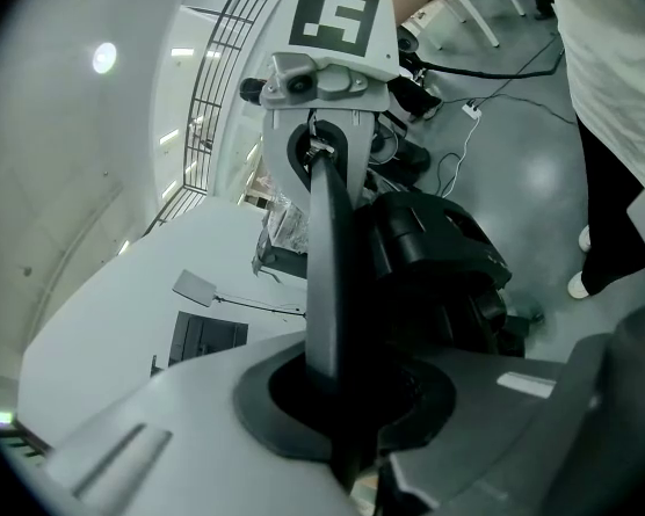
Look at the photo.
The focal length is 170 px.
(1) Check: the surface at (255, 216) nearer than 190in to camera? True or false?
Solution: True
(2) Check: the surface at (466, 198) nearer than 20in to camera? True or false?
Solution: False
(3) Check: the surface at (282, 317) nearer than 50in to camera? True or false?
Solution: False
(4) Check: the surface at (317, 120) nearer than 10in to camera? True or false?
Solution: True
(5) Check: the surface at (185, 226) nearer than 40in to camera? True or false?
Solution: False
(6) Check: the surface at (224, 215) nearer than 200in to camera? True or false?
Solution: True
